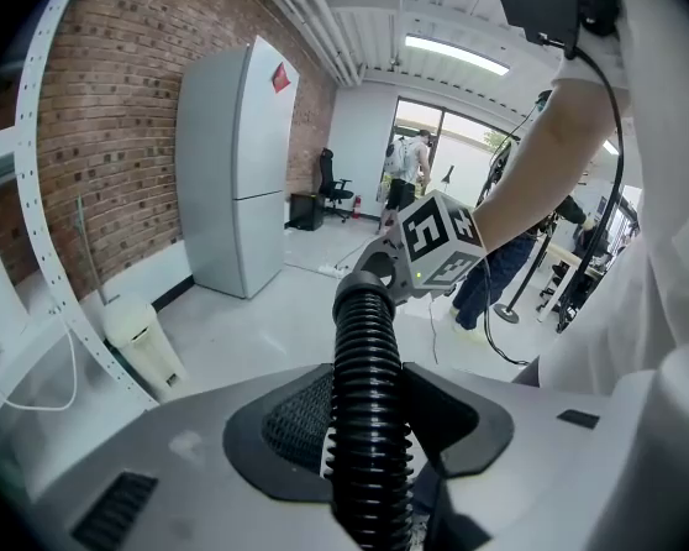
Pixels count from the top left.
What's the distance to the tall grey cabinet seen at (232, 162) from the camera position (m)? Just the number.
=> 0.776
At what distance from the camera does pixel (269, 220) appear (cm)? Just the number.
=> 120.9
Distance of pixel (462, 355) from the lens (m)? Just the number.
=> 1.011
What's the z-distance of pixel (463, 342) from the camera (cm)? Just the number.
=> 109.6
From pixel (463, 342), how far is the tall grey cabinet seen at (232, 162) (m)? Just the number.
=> 1.741
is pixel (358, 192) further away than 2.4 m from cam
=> yep
